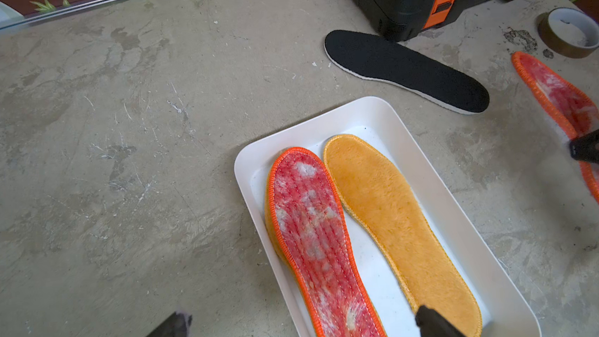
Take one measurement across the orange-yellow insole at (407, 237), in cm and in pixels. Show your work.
True size ~ 5.9 cm
Endpoints: (382, 254), (428, 223)
Size in the image = sqrt((428 - 382)**2 + (254 - 223)**2) = 55 px
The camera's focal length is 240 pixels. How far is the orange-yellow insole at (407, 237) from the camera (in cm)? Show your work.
Distance = focal length * true size / size in the image = 240 * 5.9 / 55 = 25.7 cm
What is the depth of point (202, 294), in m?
0.230
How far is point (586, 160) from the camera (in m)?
0.207
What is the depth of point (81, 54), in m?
0.324
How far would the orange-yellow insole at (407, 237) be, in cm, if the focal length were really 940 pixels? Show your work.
Distance = focal length * true size / size in the image = 940 * 5.9 / 55 = 100.8 cm
